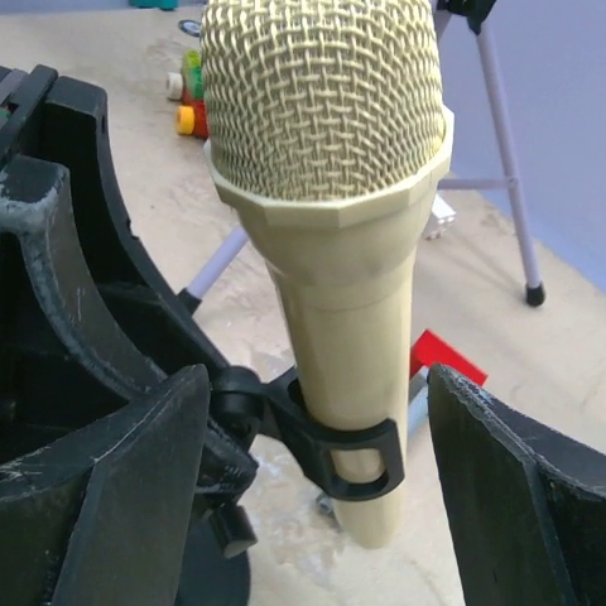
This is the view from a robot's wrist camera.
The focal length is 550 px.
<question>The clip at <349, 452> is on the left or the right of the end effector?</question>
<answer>Right</answer>
